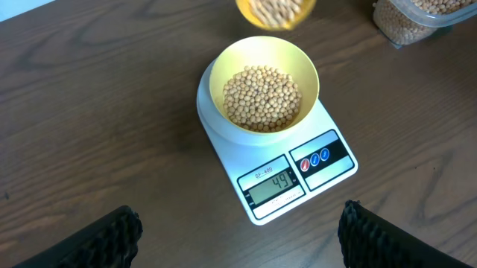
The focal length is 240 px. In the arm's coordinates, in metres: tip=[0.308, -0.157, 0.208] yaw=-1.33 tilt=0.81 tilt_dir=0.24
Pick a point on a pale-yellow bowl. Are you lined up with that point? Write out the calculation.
Pale-yellow bowl: pixel (258, 50)
Spot straight below the gripper: (238, 222)
Error right in the picture ~ 0.022 m
Error up in the picture ~ 0.195 m
Picture right, in the arm's axes = (cos(yaw), sin(yaw)) = (cos(-1.33), sin(-1.33)) = (0.238, -0.971)
Picture up, in the arm's axes = (-sin(yaw), cos(yaw)) = (0.971, 0.238)
Move = error right * picture right + error up * picture up = 0.022 * (0.238, -0.971) + 0.195 * (0.971, 0.238) = (0.195, 0.025) m
New position = tip + move = (0.308, -0.157) + (0.195, 0.025) = (0.503, -0.132) m
Length of the move = sqrt(0.195**2 + 0.025**2) = 0.197 m
Lined up (within 0.02 m)? 0.197 >= 0.02, so no
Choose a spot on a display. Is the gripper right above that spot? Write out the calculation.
Display: pixel (279, 182)
Spot straight below the gripper: (238, 222)
Error right in the picture ~ 0.048 m
Error up in the picture ~ 0.046 m
Picture right, in the arm's axes = (cos(yaw), sin(yaw)) = (cos(-1.33), sin(-1.33)) = (0.238, -0.971)
Picture up, in the arm's axes = (-sin(yaw), cos(yaw)) = (0.971, 0.238)
Move = error right * picture right + error up * picture up = 0.048 * (0.238, -0.971) + 0.046 * (0.971, 0.238) = (0.056, -0.036) m
New position = tip + move = (0.308, -0.157) + (0.056, -0.036) = (0.364, -0.193) m
Length of the move = sqrt(0.056**2 + (-0.036)**2) = 0.067 m
Lined up (within 0.02 m)? 0.067 >= 0.02, so no
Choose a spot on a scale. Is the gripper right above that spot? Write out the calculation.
Scale: pixel (282, 167)
Spot straight below the gripper: (238, 222)
Error right in the picture ~ 0.052 m
Error up in the picture ~ 0.064 m
Picture right, in the arm's axes = (cos(yaw), sin(yaw)) = (cos(-1.33), sin(-1.33)) = (0.238, -0.971)
Picture up, in the arm's axes = (-sin(yaw), cos(yaw)) = (0.971, 0.238)
Move = error right * picture right + error up * picture up = 0.052 * (0.238, -0.971) + 0.064 * (0.971, 0.238) = (0.075, -0.035) m
New position = tip + move = (0.308, -0.157) + (0.075, -0.035) = (0.383, -0.192) m
Length of the move = sqrt(0.075**2 + (-0.035)**2) = 0.083 m
Lined up (within 0.02 m)? 0.083 >= 0.02, so no
